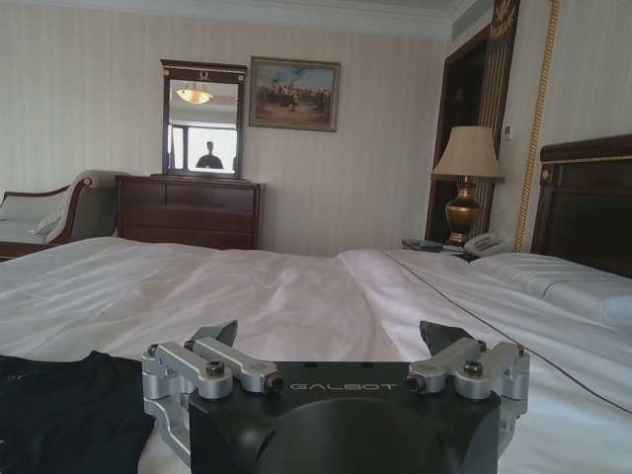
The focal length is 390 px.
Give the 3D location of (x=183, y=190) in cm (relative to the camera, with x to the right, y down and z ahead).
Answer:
(-103.7, -40.6, 312.0)

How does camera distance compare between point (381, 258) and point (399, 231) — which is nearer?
point (381, 258)

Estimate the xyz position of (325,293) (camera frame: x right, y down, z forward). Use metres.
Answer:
(0.039, 0.151, 1.089)

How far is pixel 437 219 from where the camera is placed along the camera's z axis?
3585mm

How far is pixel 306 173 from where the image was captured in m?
3.62

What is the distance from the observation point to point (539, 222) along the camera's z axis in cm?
189.1

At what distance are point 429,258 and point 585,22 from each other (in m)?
1.37

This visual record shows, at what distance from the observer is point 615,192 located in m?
1.50

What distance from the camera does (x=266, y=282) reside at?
1202 mm

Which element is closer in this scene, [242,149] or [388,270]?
[388,270]

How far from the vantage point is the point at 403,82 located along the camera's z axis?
139.01 inches

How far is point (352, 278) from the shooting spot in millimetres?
1331

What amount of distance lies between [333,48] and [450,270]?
2846mm

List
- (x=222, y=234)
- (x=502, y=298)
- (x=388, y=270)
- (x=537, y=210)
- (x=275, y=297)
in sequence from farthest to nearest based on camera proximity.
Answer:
1. (x=222, y=234)
2. (x=537, y=210)
3. (x=388, y=270)
4. (x=275, y=297)
5. (x=502, y=298)

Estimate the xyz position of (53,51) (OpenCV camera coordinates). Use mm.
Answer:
(-2261, -1656, 3361)

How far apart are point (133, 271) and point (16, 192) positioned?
3234mm

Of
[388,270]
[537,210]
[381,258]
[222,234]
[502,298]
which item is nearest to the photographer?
[502,298]

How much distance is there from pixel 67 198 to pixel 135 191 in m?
0.48

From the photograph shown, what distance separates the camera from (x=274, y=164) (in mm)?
3598

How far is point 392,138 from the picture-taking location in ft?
11.84

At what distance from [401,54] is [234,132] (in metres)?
1.67

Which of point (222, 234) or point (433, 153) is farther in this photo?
point (433, 153)

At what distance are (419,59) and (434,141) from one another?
0.75 meters
